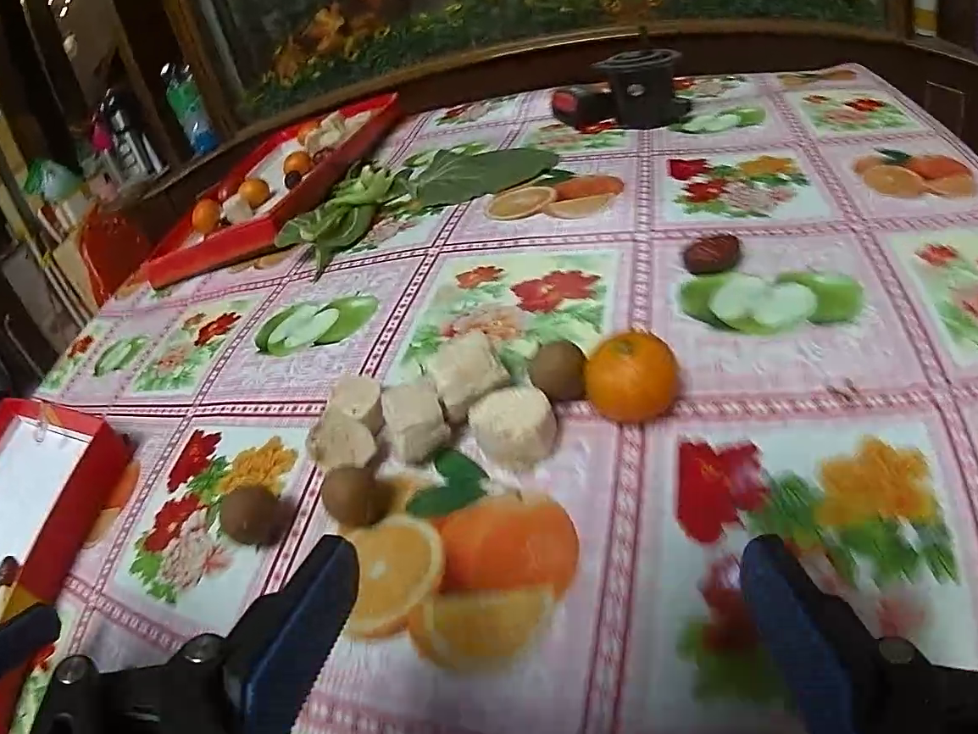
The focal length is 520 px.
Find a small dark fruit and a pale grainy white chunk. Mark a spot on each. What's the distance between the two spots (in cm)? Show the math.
Small dark fruit: pixel (715, 253), depth ≈ 22.7 cm
Pale grainy white chunk: pixel (466, 368), depth ≈ 18.8 cm
Gap across the image ≈ 12.1 cm
Depth gap = 22.7 − 18.8 = 3.9 cm
Distance = √(gap across the image² + depth gap²) = √(12.1² + 3.9²) = 12.7 cm
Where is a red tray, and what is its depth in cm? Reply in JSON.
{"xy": [174, 261], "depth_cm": 37.9}
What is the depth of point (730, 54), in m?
0.907
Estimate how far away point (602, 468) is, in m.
0.174
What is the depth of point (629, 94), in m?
0.371
